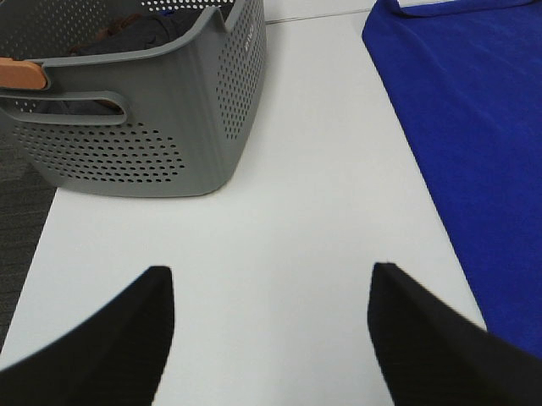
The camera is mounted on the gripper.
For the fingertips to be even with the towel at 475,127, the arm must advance thirty-eight centimetres.
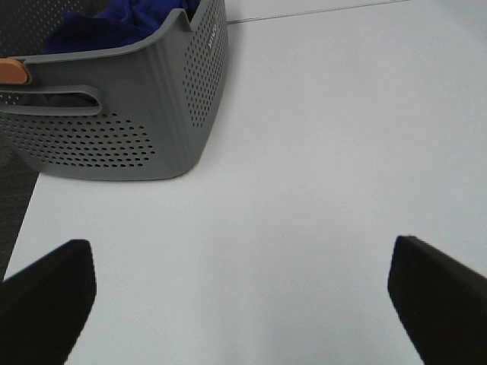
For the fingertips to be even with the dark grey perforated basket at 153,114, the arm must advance twenty-seven centimetres.
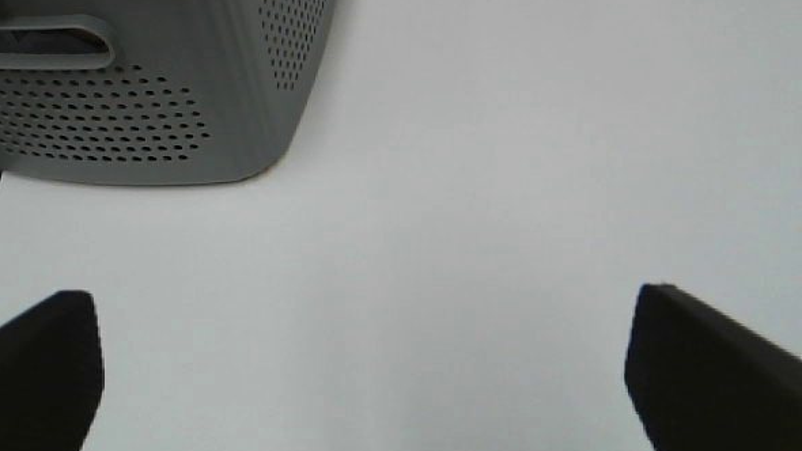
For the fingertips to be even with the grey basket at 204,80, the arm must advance twenty-seven centimetres.
